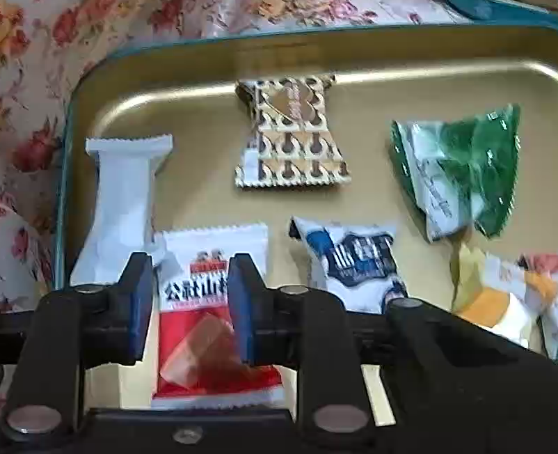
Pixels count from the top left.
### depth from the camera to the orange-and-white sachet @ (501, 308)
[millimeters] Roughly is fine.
approximately 203 millimetres

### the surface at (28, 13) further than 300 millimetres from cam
no

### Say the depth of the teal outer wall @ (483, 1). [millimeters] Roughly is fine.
approximately 308 millimetres

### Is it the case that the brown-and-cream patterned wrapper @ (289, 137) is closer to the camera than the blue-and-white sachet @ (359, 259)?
no

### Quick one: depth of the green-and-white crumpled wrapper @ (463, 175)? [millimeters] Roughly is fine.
approximately 228 millimetres

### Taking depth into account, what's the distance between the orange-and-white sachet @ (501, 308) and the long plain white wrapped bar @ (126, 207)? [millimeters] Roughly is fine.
approximately 163 millimetres

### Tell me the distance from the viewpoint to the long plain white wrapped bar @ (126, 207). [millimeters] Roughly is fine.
approximately 209 millimetres

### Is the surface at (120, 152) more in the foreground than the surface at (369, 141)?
yes

